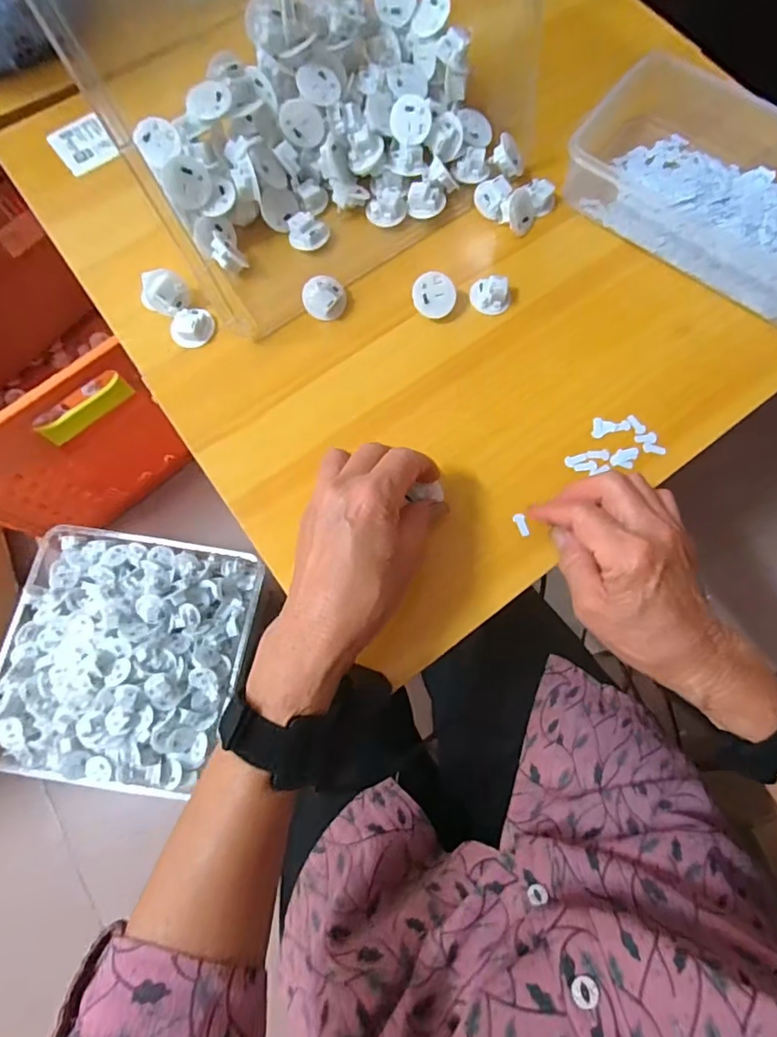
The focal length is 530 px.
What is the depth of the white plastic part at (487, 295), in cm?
41.9
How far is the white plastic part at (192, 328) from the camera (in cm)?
41.0
